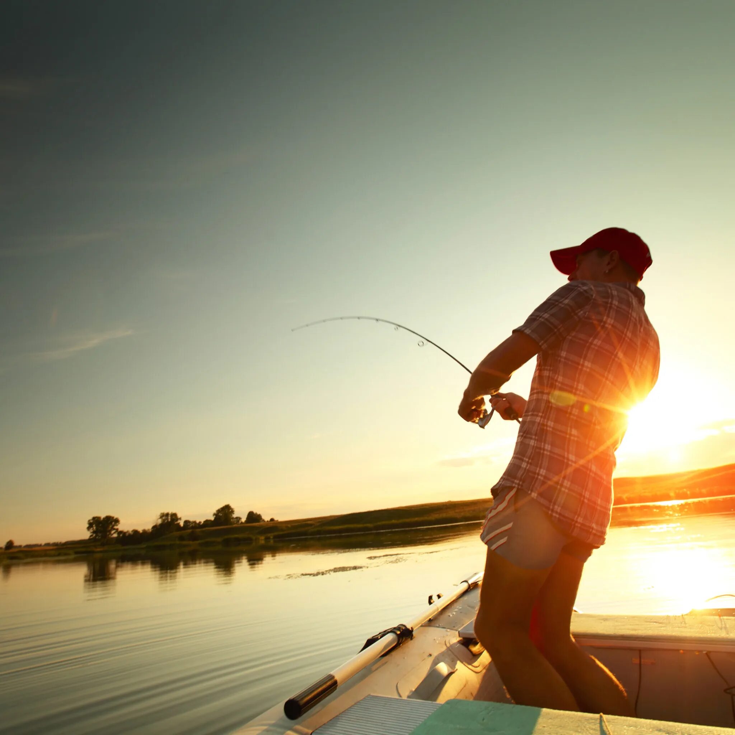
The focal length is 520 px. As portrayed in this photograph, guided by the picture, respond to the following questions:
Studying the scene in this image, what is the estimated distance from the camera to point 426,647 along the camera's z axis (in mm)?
3189

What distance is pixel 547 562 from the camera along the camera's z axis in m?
1.84

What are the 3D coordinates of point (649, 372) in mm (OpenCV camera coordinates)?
(1176, 22, 2170)

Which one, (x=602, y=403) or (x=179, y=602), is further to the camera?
(x=179, y=602)

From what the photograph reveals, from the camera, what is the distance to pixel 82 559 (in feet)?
151

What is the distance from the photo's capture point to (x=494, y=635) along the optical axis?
1.83 m

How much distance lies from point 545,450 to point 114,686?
725cm

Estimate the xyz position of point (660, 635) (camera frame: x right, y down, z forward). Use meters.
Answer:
(1.54, 1.41, 2.73)

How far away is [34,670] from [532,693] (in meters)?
8.82

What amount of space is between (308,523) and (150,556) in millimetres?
34699

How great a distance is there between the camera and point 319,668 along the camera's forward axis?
6.90 metres

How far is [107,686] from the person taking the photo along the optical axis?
22.0 feet

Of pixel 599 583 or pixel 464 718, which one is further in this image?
pixel 599 583

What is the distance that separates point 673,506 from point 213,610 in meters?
38.4

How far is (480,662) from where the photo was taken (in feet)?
10.7

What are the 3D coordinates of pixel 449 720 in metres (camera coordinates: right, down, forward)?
(0.21, 0.91, 1.35)

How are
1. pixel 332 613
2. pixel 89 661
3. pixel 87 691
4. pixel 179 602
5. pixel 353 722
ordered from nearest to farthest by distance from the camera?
1. pixel 353 722
2. pixel 87 691
3. pixel 89 661
4. pixel 332 613
5. pixel 179 602

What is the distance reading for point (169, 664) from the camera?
747cm

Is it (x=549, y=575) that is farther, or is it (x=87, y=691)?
(x=87, y=691)

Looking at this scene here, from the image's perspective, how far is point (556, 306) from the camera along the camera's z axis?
1.91m

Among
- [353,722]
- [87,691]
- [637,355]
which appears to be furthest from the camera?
[87,691]

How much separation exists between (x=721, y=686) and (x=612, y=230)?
2.47 meters

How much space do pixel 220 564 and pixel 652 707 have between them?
84.1ft
